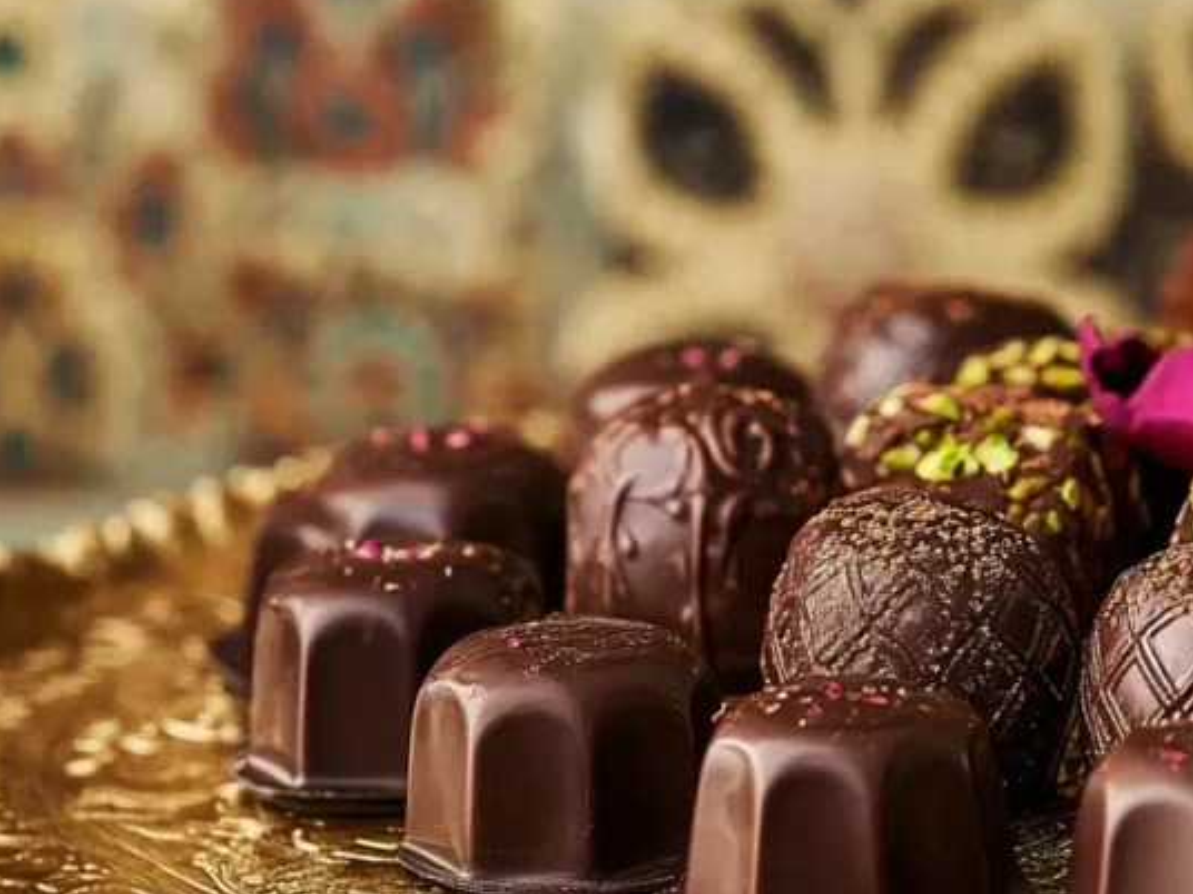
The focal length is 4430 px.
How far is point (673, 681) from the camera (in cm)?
40.8
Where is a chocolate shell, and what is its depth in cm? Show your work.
Position in the image: (851, 830)
Edges: (693, 830), (1007, 835)
Size in pixels = √((1007 − 693)² + (835 − 830)²) = 314 px
Physical size ≈ 2.7 cm
Depth = focal length × physical size ÷ size in pixels = 4430 × 2.7 ÷ 314 = 38.1 cm
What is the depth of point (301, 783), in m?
0.434
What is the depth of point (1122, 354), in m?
0.477
